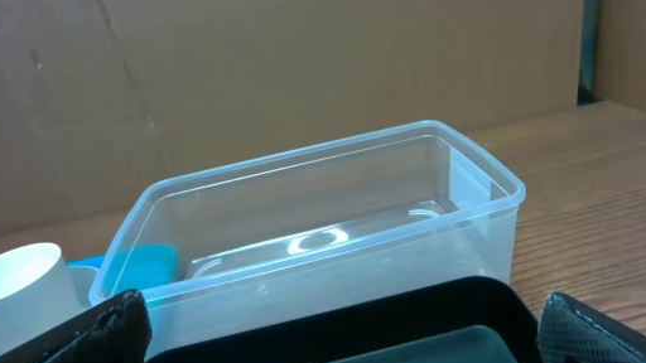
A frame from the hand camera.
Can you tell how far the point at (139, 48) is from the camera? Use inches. 21
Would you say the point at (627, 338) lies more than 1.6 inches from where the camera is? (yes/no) yes
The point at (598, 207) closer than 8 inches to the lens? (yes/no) no
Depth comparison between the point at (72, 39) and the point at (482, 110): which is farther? point at (482, 110)
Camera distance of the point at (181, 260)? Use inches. 18
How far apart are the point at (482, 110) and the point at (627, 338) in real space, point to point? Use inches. 24
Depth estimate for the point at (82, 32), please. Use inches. 20
